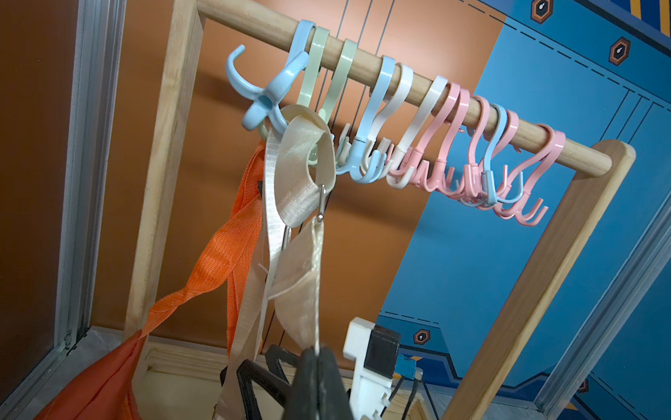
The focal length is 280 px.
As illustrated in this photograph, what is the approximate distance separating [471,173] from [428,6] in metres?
0.323

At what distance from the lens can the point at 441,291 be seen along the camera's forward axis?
68.4 centimetres

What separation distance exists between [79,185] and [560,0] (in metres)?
0.880

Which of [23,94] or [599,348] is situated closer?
[23,94]

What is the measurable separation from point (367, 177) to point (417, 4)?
336 mm

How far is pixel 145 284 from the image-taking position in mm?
313

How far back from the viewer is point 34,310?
434mm

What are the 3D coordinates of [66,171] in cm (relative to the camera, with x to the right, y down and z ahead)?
(-42.8, -5.8, 42.1)

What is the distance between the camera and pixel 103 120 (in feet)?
1.406

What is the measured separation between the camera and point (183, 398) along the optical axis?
1.552 ft

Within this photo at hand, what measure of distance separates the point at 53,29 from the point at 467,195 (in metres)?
0.543

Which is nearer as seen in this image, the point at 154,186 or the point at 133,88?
the point at 154,186

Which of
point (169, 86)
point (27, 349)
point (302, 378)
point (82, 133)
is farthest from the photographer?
point (27, 349)

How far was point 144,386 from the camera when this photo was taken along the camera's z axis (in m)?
0.464

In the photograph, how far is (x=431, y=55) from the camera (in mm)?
504

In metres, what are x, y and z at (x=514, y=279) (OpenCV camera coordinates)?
(0.431, 0.157, 0.714)

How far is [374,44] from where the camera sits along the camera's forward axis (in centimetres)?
48.1

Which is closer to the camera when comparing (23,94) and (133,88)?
(23,94)

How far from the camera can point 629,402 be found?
2.357ft

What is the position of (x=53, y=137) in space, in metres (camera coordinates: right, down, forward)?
(-0.407, -0.098, 0.380)

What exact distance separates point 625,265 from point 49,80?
121.7cm

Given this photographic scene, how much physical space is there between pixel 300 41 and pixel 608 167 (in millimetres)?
397

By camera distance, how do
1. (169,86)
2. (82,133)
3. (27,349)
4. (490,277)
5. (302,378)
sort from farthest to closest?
(490,277), (27,349), (82,133), (169,86), (302,378)
